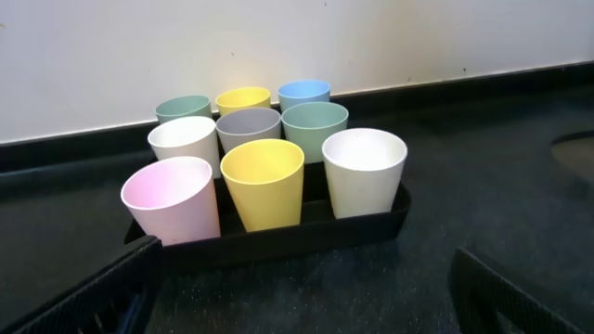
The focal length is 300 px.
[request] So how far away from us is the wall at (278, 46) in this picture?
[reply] about 48.4 centimeters
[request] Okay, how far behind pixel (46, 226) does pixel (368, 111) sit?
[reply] about 18.9 centimeters
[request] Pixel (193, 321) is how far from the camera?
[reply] about 24.4 centimeters
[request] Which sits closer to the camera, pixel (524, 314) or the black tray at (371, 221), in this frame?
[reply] pixel (524, 314)
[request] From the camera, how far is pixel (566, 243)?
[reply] about 27.9 centimeters
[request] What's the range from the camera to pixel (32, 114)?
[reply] about 47.5 centimeters
